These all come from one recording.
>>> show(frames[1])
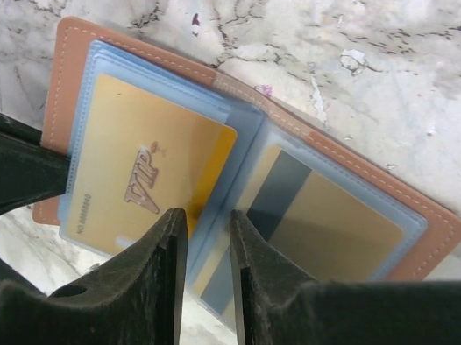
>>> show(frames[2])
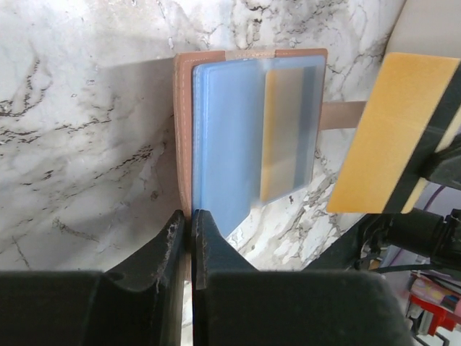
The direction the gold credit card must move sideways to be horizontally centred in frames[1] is right.
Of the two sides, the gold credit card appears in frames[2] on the right.
